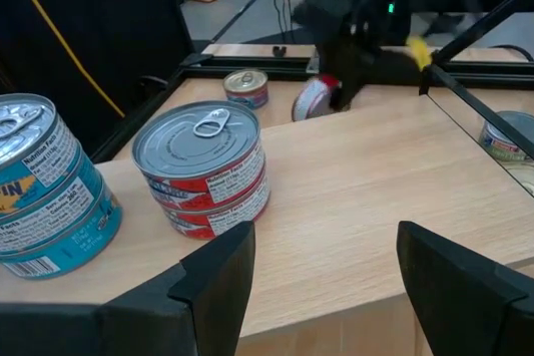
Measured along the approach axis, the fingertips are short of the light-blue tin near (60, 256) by 8.9 cm.
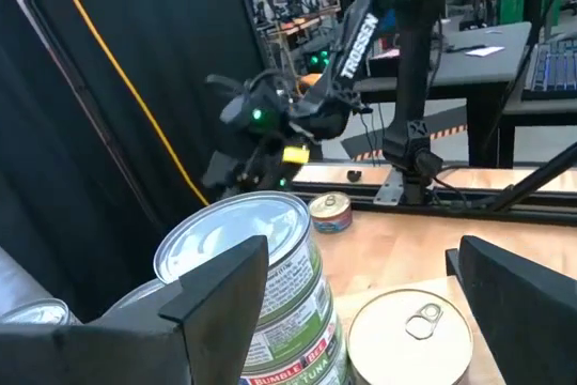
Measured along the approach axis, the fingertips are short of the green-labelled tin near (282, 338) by 4.8 cm.
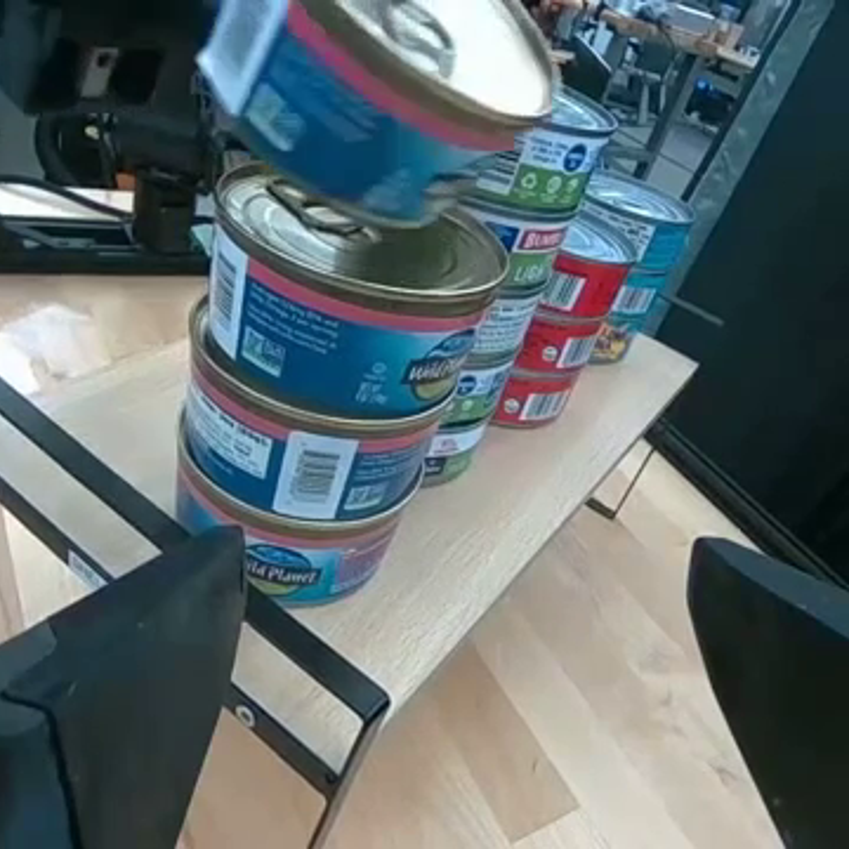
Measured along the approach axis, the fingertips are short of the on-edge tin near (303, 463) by 10.4 cm.
